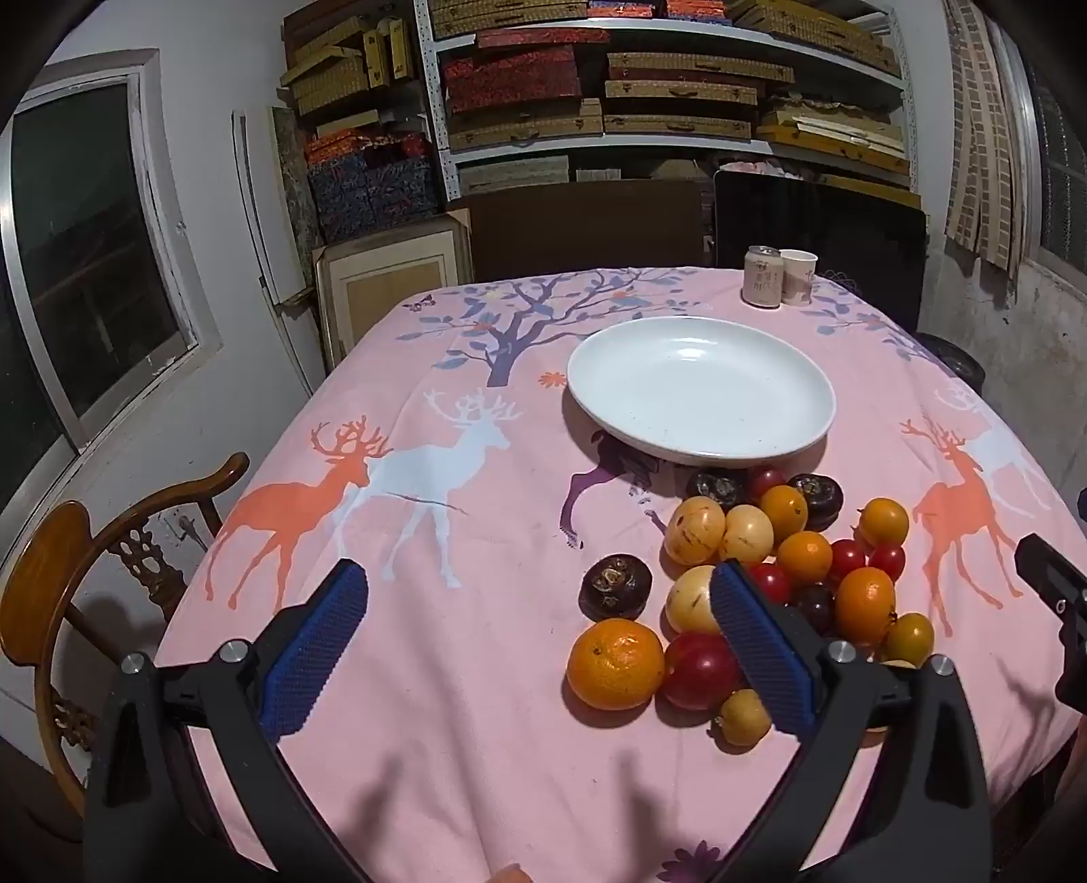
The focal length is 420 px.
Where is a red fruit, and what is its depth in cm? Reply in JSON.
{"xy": [700, 663], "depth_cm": 16.2}
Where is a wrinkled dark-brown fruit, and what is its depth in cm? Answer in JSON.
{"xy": [617, 583], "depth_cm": 21.9}
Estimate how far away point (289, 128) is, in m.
1.07
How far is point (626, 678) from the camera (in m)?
0.16
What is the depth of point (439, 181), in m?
1.30
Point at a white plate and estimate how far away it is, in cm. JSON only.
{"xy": [692, 390], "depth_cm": 38.5}
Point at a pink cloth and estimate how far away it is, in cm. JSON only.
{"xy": [443, 752], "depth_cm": 16.4}
